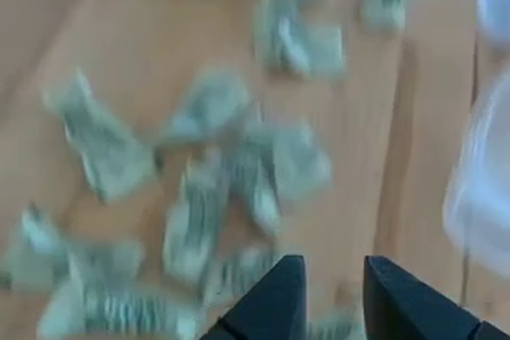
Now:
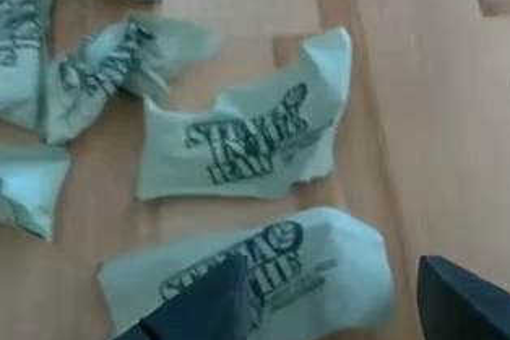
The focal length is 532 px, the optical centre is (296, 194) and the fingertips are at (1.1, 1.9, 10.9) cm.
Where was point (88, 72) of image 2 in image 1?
[237, 274]
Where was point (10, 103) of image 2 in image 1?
[189, 273]
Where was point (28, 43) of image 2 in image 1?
[206, 237]
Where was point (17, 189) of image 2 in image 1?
[182, 332]
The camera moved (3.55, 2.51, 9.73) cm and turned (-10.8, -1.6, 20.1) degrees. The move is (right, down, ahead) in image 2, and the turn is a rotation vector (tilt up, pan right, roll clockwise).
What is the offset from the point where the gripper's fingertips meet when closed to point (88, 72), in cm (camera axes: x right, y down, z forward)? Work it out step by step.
Same point in image 1: (237, 274)
Lens distortion: small
Corrected for the turn = (237, 274) rotated by (10.8, 1.6, -20.1) degrees = (266, 188)
Parallax in x = 266 - 88 = 178 px
Pixels from centre = 266 - 296 = -30 px
Depth = (focal length * move right - pixels from centre * move ahead) / parallax = (532 * 3.55 - (-30) * 9.73) / 178 = (1888.6 - (-291.9)) / 178 = 2180.5 / 178 = 12.2 cm
Right of the camera = (x - centre x) * depth / focal length = (88 - 296) * 12.2 / 532 = -4.8 cm
Down from the camera = (y - centre y) * depth / focal length = (72 - 194) * 12.2 / 532 = -2.8 cm
From the fingertips = (right, down, depth) - fingertips = (-4.8, -2.8, 12.2) - (1.1, 1.9, 10.9) = (-5.9, -4.7, 1.3) cm
If I closed now, would that point be between the fingertips? no
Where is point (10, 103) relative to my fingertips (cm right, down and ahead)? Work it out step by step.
Same point in image 1: (189, 273)
Lens distortion: small
Corrected for the turn = (189, 273) rotated by (10.8, 1.6, -20.1) degrees = (221, 203)
Parallax in x = 221 - 10 = 211 px
Pixels from centre = 221 - 296 = -75 px
Depth = (focal length * move right - pixels from centre * move ahead) / parallax = (532 * 3.55 - (-75) * 9.73) / 211 = (1888.6 - (-729.75)) / 211 = 2618.35 / 211 = 12.4 cm
Right of the camera = (x - centre x) * depth / focal length = (10 - 296) * 12.4 / 532 = -6.7 cm
Down from the camera = (y - centre y) * depth / focal length = (103 - 194) * 12.4 / 532 = -2.1 cm
From the fingertips = (right, down, depth) - fingertips = (-6.7, -2.1, 12.4) - (1.1, 1.9, 10.9) = (-7.8, -4.0, 1.5) cm
If I closed now, would that point be between the fingertips? no
